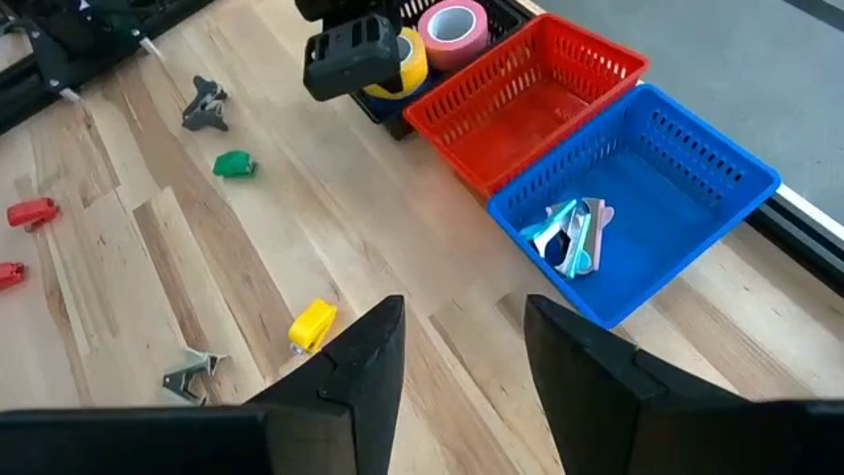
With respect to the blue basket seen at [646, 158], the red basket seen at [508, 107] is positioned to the left in the frame.
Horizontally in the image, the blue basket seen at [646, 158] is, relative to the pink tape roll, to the right.
